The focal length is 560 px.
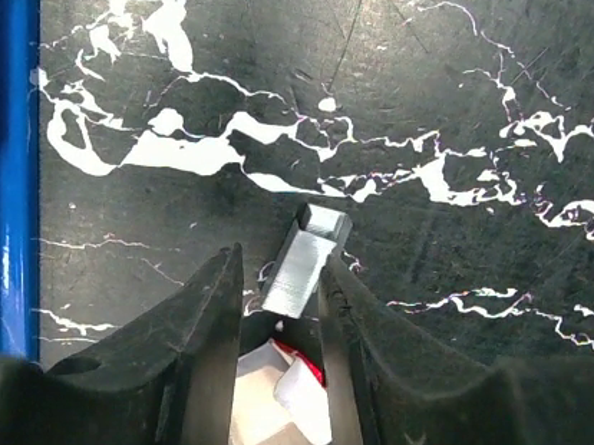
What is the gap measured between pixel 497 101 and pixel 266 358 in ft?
0.34

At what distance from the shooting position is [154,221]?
0.525 feet

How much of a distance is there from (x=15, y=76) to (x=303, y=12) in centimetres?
7.2

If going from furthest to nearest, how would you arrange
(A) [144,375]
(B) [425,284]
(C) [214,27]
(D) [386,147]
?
(B) [425,284], (D) [386,147], (C) [214,27], (A) [144,375]

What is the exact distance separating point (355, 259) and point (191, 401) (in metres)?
0.10

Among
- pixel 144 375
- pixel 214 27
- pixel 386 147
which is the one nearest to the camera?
pixel 144 375

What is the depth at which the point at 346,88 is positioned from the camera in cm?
15.1

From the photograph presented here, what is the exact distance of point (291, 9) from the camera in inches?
5.51

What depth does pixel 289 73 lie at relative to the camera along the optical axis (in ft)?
0.48

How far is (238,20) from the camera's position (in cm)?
13.9

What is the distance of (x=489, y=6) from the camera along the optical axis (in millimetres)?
146

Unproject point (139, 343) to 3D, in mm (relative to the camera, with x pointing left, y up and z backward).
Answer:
(24, -18, -85)

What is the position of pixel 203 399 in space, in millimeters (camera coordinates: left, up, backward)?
(14, -27, -85)

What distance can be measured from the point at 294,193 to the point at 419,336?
78mm

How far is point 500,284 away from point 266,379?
0.267 ft

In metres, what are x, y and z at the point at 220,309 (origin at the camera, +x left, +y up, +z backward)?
(0.014, -0.016, -0.105)

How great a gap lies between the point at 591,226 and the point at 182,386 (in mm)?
156

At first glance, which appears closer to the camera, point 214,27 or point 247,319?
point 214,27

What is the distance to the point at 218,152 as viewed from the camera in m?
0.15

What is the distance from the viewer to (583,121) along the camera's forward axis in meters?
0.16

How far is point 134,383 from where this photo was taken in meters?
0.06

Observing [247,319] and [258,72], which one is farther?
[247,319]

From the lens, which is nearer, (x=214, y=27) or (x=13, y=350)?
(x=214, y=27)
